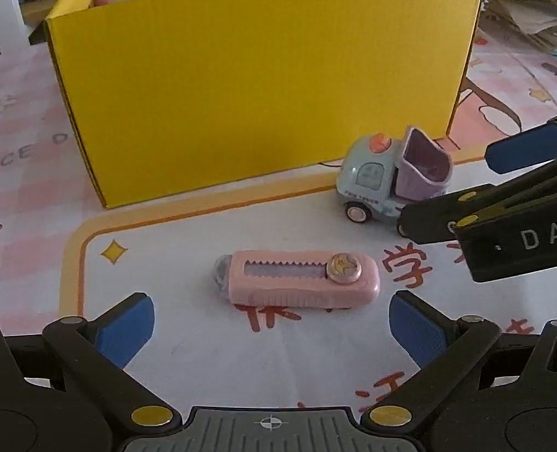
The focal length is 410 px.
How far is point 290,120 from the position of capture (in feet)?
0.711

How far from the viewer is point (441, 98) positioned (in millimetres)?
242

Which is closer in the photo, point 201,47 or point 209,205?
point 201,47

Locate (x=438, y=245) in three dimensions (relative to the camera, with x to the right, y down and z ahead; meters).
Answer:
(0.086, 0.012, 0.207)

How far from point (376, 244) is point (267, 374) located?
0.089 meters

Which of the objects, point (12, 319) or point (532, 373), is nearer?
point (532, 373)

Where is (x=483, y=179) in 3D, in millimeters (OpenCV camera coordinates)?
(135, -29, 243)

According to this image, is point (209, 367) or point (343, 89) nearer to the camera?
point (209, 367)

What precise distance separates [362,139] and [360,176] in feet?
0.067

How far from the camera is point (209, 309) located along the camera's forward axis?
0.598 ft

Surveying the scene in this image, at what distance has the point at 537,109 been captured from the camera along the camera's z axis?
0.313 meters

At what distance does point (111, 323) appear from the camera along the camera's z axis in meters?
0.104

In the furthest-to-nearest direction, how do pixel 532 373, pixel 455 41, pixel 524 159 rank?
pixel 455 41, pixel 524 159, pixel 532 373

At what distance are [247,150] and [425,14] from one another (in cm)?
12.6

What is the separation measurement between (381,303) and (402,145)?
77mm

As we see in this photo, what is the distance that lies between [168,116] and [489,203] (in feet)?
0.493

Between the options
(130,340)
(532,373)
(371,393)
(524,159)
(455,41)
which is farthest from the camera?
(455,41)

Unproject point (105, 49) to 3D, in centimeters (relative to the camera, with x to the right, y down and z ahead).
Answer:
(-7.6, -7.7, 15.5)

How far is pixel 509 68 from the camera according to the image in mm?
366

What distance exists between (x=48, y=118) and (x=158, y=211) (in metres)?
0.164

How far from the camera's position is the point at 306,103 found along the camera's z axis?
0.211 m

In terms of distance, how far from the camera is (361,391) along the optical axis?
0.156m

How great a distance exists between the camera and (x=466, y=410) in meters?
0.060
